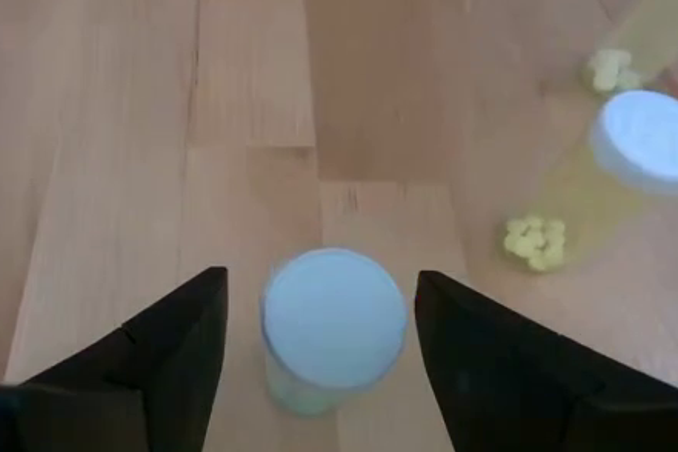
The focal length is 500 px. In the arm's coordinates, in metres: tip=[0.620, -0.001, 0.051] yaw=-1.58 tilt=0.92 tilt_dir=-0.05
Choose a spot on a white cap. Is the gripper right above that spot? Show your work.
White cap: pixel (332, 323)
Where the gripper would land: (324, 294)
Gap right in the picture: about -0.001 m
Gap up in the picture: about -0.013 m
Picture right, in the arm's axes = (cos(yaw), sin(yaw)) = (cos(-1.58), sin(-1.58)) = (-0.009, -1.000)
Picture up, in the arm's axes = (-sin(yaw), cos(yaw)) = (1.000, -0.009)
Move = gap right * picture right + gap up * picture up = -0.001 * (-0.009, -1.000) + (-0.013) * (1.000, -0.009) = (-0.013, 0.001) m
Goal = tip + move = (0.620, -0.001) + (-0.013, 0.001) = (0.607, 0.000) m
Distance to move = sqrt((-0.013)^2 + 0.001^2) = 0.013 m
Lined up (within 0.02 m)? 0.013 < 0.02, so yes
